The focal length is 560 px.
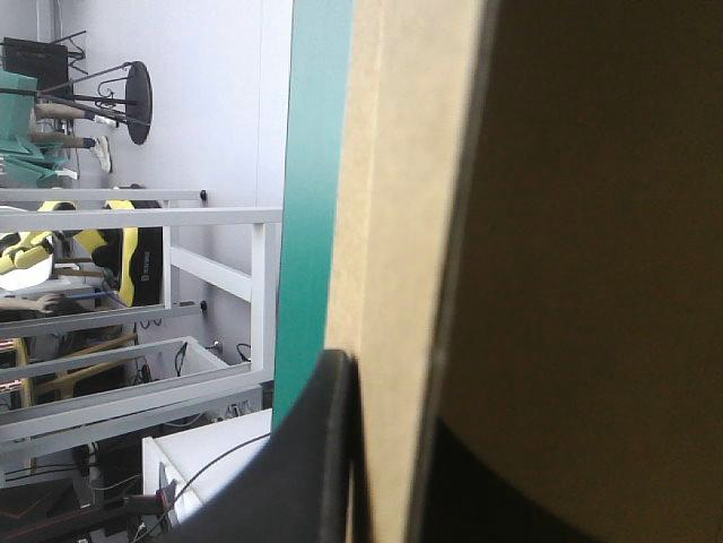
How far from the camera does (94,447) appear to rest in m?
2.32

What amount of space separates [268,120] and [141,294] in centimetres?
190.2

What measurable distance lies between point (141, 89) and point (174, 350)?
1.70 m

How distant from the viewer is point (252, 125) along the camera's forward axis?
265.9 cm

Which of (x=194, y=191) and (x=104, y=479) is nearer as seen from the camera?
(x=104, y=479)

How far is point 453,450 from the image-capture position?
3.07 inches

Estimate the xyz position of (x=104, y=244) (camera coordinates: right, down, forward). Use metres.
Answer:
(-1.876, 0.013, 4.173)

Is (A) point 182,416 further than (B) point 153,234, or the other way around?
(B) point 153,234

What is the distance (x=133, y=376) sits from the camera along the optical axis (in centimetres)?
383.8

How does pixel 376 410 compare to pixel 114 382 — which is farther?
pixel 114 382

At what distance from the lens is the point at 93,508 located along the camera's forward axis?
157.8 centimetres

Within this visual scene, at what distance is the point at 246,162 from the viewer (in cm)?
272.7

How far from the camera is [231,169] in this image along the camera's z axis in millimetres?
2853

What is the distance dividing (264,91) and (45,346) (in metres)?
2.51

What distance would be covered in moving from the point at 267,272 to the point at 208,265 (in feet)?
2.12

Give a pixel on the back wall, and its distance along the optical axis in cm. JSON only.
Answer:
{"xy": [244, 113], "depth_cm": 270.6}

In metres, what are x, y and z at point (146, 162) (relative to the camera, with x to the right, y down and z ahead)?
(-1.403, -0.538, 3.733)

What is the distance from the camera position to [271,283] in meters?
2.43
